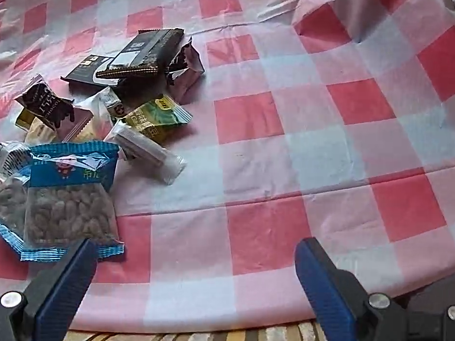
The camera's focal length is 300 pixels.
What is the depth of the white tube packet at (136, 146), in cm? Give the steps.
Physical span ≈ 6.7 cm
Opposite edges: (111, 130), (179, 174)
Span in pixels = sqrt((179 - 111)^2 + (174 - 130)^2) = 81 px
Distance from the camera = focal length * physical span / span in pixels = 300 * 6.7 / 81 = 24.8 cm
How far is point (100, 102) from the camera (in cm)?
29.5
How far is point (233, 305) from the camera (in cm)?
16.8
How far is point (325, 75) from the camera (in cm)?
27.6
